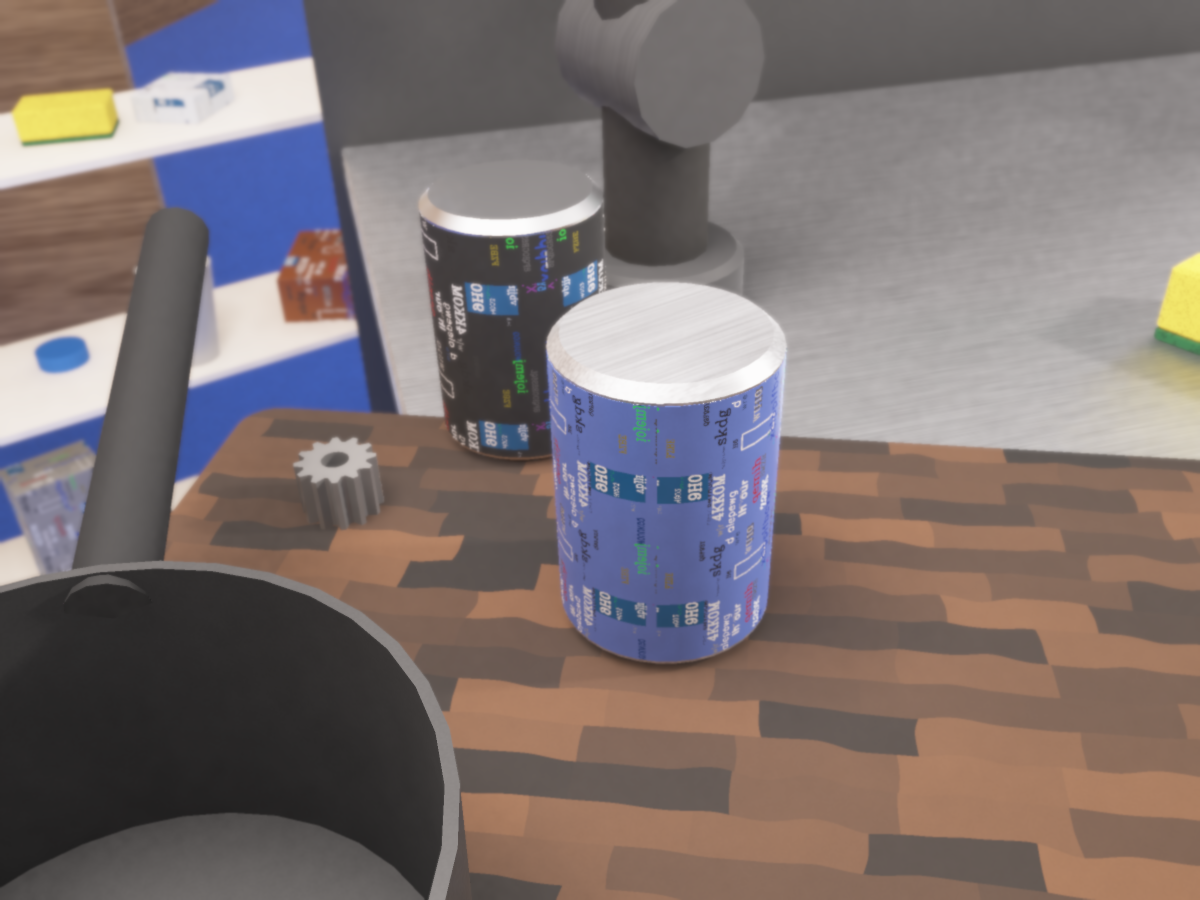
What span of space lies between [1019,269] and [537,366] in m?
0.321

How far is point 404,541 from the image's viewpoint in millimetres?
438

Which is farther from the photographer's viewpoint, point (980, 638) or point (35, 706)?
point (980, 638)

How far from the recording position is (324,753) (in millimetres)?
302

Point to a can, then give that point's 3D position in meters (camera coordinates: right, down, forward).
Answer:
(506, 293), at (-0.036, -0.060, 0.432)

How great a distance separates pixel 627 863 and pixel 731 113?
34.5cm

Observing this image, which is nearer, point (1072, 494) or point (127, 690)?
point (127, 690)

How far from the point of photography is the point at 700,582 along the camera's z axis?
0.355 m

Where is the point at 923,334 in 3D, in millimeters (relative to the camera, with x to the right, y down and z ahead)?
(164, -58, 567)

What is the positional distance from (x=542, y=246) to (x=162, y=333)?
14.3 cm

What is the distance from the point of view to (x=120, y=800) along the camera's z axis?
318 millimetres

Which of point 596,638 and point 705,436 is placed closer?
point 705,436

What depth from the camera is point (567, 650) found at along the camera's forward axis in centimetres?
38.6

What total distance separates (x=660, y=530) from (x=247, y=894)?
154 mm

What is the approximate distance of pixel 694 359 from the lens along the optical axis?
32.9 cm

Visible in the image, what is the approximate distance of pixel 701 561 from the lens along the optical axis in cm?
35.0

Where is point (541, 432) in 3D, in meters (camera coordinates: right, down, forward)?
(-0.024, -0.007, 0.469)

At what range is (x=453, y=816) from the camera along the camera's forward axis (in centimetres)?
21.5
